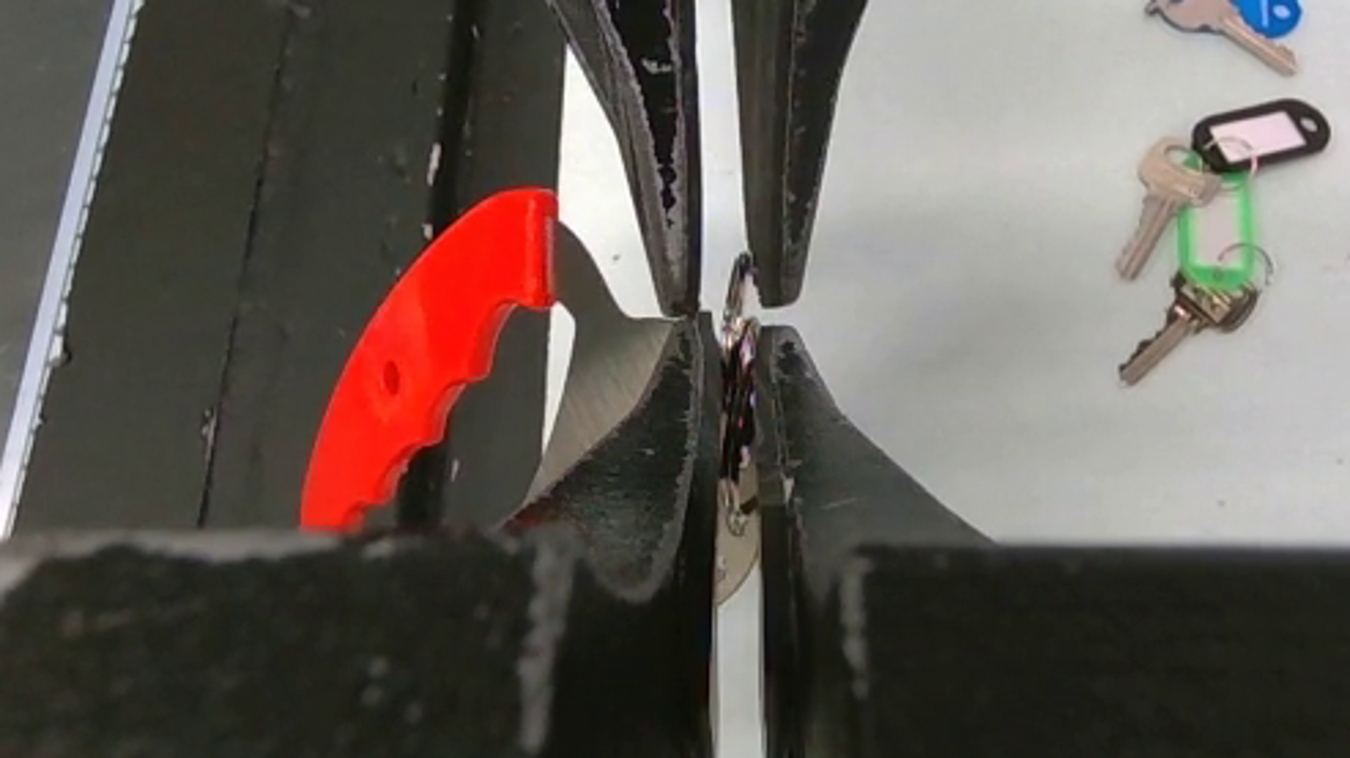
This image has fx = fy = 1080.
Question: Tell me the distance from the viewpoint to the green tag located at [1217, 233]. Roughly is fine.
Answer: Around 34 centimeters.

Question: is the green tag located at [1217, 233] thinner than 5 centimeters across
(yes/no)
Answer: Yes.

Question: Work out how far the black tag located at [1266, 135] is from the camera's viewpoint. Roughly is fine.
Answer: Around 35 centimeters.

